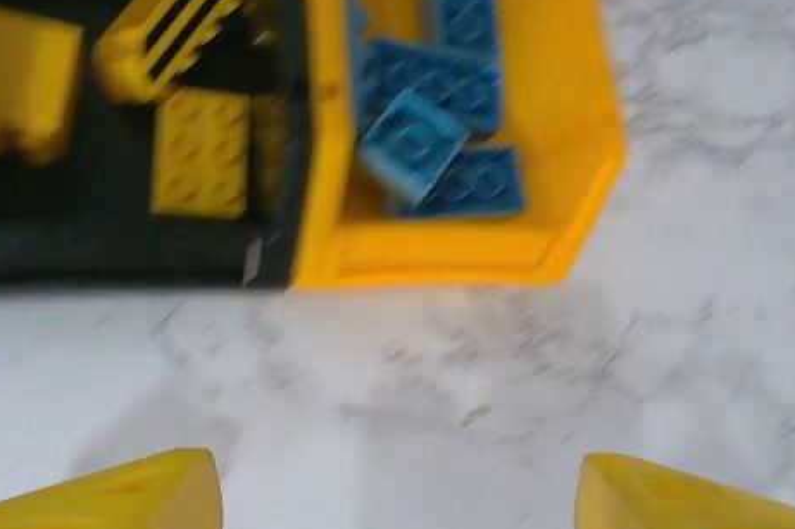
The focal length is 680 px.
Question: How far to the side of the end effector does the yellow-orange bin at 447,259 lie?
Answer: 1.8 cm to the right.

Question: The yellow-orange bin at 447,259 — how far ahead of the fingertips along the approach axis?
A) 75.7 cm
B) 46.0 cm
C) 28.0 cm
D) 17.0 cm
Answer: D

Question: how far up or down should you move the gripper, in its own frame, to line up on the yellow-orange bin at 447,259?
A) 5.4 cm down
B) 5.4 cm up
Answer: A

